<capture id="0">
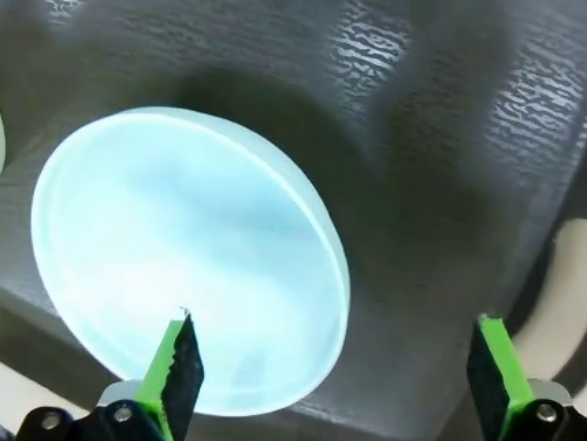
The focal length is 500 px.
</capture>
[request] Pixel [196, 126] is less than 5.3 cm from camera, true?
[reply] no
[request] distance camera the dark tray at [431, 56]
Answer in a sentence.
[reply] In this image, the depth of the dark tray at [431, 56] is roughly 15.5 cm.
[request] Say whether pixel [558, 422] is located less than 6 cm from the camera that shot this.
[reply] no
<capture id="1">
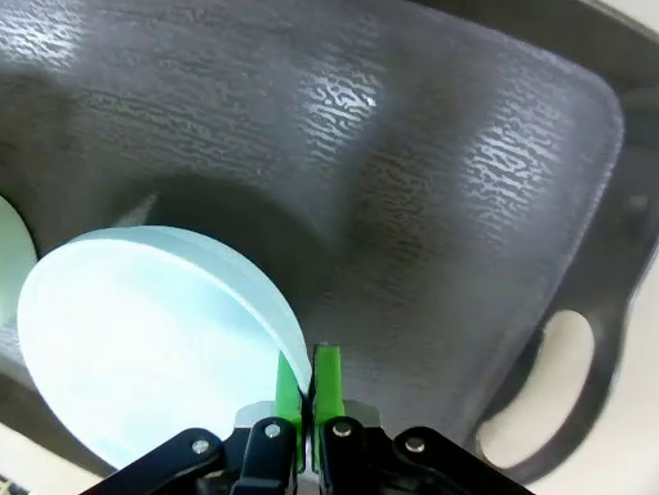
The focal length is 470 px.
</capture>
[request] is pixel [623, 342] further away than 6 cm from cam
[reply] yes
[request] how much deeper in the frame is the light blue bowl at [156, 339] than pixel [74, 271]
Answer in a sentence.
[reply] Relative to the camera, the light blue bowl at [156, 339] is deeper than pixel [74, 271] by 2.3 cm.
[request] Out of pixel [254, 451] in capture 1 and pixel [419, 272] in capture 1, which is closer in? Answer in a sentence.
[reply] Of pixel [254, 451] in capture 1 and pixel [419, 272] in capture 1, the one in front from the camera's view is pixel [254, 451] in capture 1.
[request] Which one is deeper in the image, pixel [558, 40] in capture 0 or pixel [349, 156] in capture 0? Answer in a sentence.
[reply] When pixel [349, 156] in capture 0 and pixel [558, 40] in capture 0 are compared by camera distance, the farther is pixel [349, 156] in capture 0.
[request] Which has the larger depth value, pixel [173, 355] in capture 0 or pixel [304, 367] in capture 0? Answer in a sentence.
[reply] Of pixel [173, 355] in capture 0 and pixel [304, 367] in capture 0, the one farther from the camera is pixel [304, 367] in capture 0.
